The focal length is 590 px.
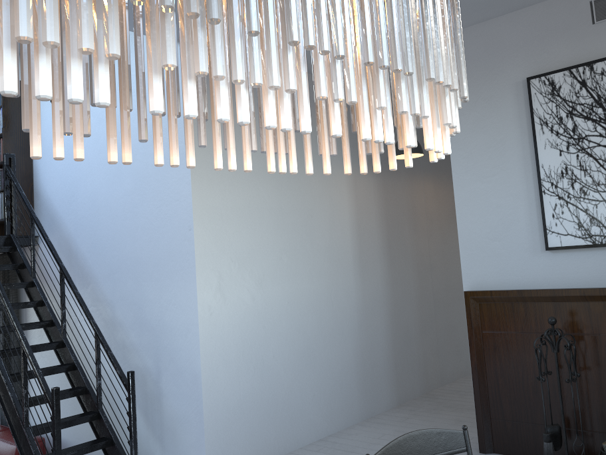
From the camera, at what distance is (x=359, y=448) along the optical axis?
4879 millimetres

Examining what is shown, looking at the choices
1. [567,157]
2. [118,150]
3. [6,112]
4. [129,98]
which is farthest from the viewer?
[6,112]

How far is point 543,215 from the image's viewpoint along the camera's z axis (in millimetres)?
4210

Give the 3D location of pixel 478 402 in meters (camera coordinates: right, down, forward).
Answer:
(1.34, 1.33, 4.52)

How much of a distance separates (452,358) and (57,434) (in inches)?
180

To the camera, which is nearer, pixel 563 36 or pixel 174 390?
pixel 563 36

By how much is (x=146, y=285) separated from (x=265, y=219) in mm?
1093

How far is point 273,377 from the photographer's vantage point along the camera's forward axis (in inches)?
191

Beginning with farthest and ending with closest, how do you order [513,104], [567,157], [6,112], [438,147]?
[6,112], [513,104], [567,157], [438,147]

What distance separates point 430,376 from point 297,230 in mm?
2627

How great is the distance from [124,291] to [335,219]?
2.01 m

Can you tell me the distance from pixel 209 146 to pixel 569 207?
268cm

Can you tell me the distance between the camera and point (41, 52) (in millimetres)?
436

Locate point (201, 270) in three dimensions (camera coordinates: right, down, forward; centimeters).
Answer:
(-75, 32, 440)

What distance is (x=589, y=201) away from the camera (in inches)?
158

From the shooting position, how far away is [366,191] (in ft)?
19.9

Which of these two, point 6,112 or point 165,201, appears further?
point 6,112

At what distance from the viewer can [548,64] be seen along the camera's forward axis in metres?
4.20

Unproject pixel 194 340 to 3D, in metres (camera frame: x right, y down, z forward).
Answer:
(-0.79, 0.82, 4.37)

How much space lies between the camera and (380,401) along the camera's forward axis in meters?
5.90

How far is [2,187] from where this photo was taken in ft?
19.9

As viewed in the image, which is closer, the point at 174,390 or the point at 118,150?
the point at 174,390

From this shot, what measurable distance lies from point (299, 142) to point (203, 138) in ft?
15.0
